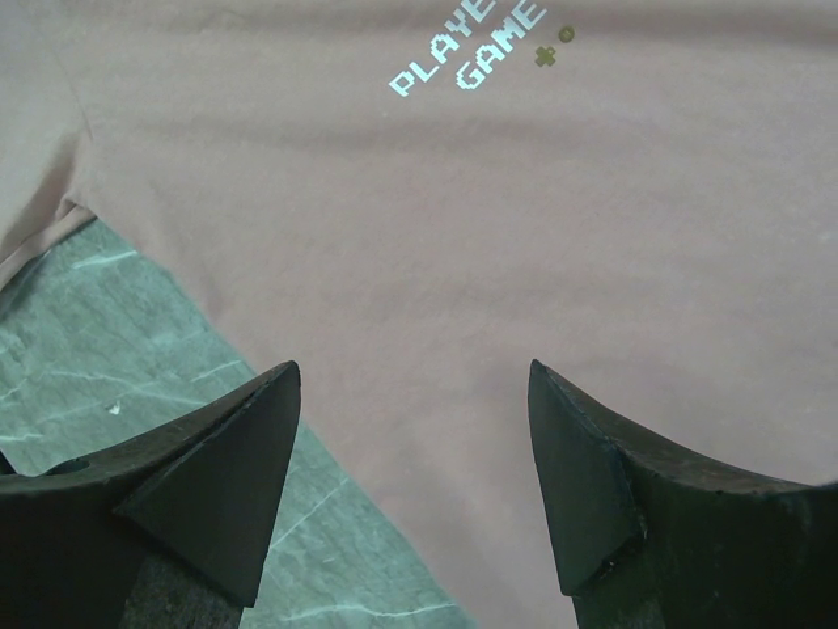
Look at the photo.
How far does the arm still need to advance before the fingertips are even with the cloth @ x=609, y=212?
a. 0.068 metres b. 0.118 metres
b.
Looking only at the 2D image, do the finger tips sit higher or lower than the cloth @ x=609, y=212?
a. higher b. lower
b.
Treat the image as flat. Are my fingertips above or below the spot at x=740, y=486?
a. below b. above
b.
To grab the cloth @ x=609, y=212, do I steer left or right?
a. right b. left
a.
